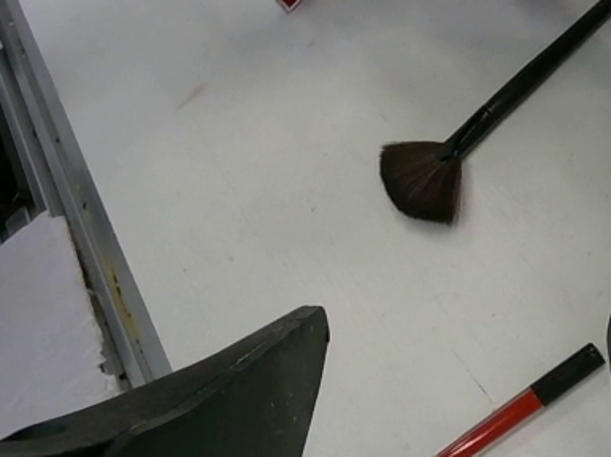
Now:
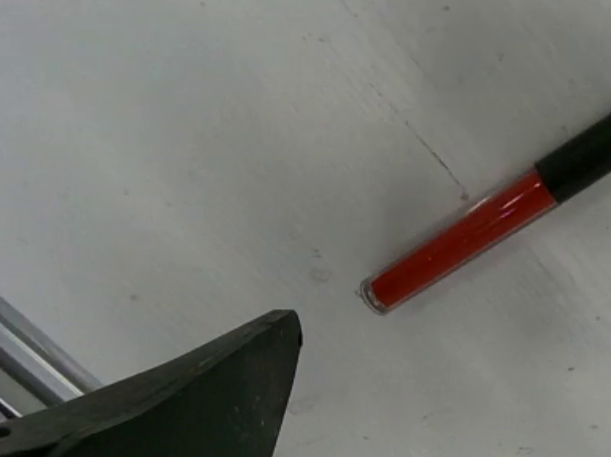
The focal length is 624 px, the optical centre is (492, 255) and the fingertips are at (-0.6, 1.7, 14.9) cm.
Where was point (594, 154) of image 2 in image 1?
[560, 378]
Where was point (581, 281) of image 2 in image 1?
out of view
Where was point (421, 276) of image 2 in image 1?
[465, 454]
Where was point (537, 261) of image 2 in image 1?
[534, 452]
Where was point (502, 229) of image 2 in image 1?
[513, 422]
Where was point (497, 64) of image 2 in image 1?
[516, 339]
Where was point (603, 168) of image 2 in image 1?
[567, 389]
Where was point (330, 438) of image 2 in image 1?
out of view
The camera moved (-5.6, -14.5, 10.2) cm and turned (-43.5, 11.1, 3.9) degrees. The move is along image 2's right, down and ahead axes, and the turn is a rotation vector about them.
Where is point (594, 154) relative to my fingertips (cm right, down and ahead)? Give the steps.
Same point in image 1: (560, 378)
Lens distortion: small
Corrected for the turn = (560, 378) rotated by (43.5, -11.1, -3.9) degrees = (424, -143)
Disparity in y = -143 − 154 = -297 px
Pixels from centre = -143 − 255 = -398 px
Depth = (focal length × move down − pixels from centre × move ahead) / disparity = (624 × (-14.5) − (-398) × 10.2) / (-297) = (-9048 − (-4059.6)) / (-297) = -4988.4 / (-297) = 16.8 cm
Right of the camera = (x − centre x) × depth / focal length = (594 − 492) × 16.8 / 624 = 2.7 cm
Down from the camera = (y − centre y) × depth / focal length = (154 − 255) × 16.8 / 624 = -2.7 cm
From the fingertips = (right, down, depth) − fingertips = (2.7, -2.7, 16.8) − (-0.6, 1.7, 14.9) = (3.3, -4.4, 1.9) cm
If I closed now, would that point be between the fingertips? no
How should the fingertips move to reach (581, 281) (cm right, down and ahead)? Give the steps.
Same point in image 1: out of view, so can't triangulate
Depth ≈ 19.2 cm
Right of the camera = (x − centre x) × depth / focal length = (581 − 492) × 19.2 / 624 = 2.7 cm
Down from the camera = (y − centre y) × depth / focal length = (281 − 255) × 19.2 / 624 = 0.8 cm
From the fingertips = (right, down, depth) − fingertips = (2.7, 0.8, 19.2) − (-0.6, 1.7, 14.9) = (3.3, -0.9, 4.3) cm
If I closed now, would that point be between the fingertips? no
